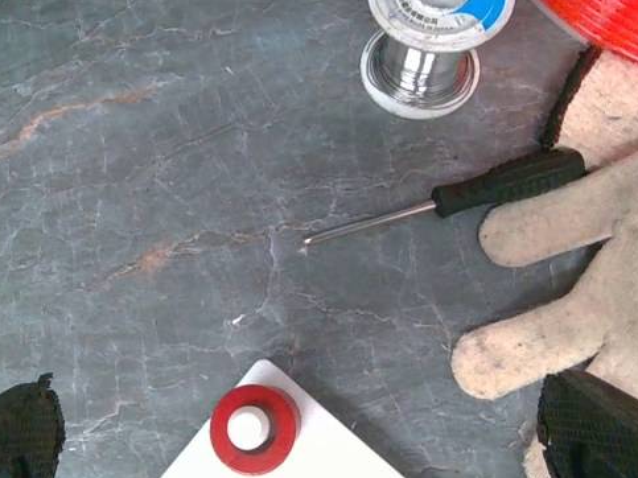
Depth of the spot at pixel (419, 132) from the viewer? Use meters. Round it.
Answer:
about 0.28 metres
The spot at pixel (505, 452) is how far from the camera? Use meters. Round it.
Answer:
about 0.23 metres
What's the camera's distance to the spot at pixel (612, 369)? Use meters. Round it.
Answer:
about 0.24 metres
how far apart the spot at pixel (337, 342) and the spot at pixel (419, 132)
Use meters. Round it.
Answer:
about 0.12 metres
